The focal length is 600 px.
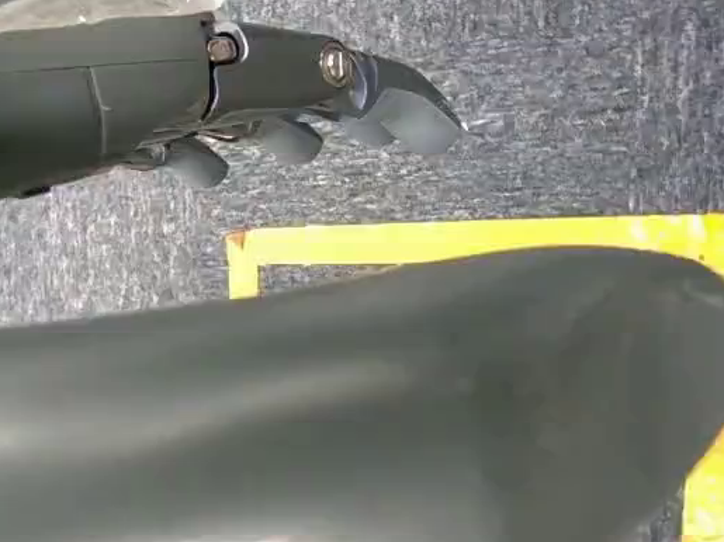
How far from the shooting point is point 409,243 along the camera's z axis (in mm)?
635

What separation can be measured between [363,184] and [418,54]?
14.0 cm

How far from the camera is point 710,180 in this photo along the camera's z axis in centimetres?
52.4

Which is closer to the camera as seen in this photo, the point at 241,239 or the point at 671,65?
the point at 671,65

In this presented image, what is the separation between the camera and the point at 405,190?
63.4 cm

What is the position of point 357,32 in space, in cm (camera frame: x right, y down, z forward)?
(-0.7, -25.0, 64.3)

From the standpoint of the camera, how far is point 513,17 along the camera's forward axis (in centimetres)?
58.0

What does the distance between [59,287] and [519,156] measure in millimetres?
673

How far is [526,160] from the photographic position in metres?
0.582

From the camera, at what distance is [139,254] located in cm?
79.1

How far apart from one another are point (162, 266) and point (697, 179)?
59.6 cm

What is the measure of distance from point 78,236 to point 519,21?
63.7 centimetres

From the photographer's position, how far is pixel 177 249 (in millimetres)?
764

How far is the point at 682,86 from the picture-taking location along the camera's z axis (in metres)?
0.529

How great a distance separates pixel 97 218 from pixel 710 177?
71.5 centimetres

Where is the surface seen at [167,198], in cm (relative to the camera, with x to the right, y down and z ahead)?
(-25.3, -9.4, 76.3)

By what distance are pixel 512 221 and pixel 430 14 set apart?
0.219 metres

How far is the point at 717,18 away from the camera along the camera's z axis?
1.696ft

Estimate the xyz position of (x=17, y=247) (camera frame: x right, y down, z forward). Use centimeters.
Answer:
(-54.4, -3.8, 89.2)
